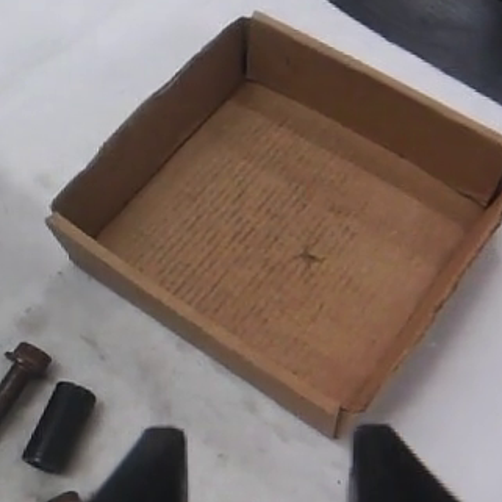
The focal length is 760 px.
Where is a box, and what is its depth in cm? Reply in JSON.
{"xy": [193, 321], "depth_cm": 30.6}
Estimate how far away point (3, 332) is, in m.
0.345
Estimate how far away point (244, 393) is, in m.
0.333
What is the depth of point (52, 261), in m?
0.362
